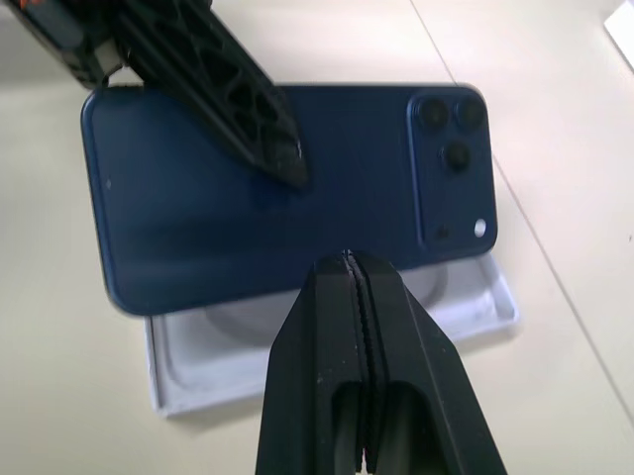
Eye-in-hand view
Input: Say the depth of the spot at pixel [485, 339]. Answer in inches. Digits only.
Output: 8.2
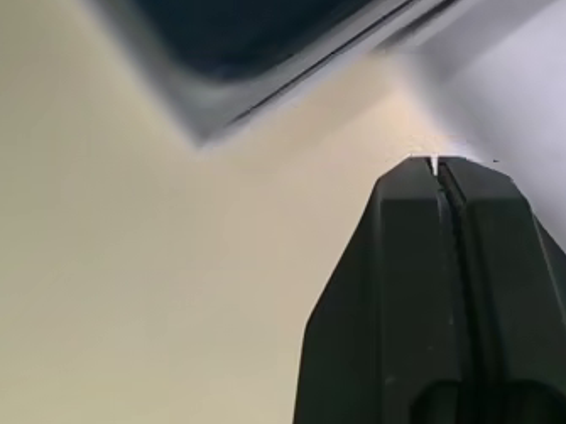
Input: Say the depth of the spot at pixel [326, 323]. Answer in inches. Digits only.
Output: 2.7
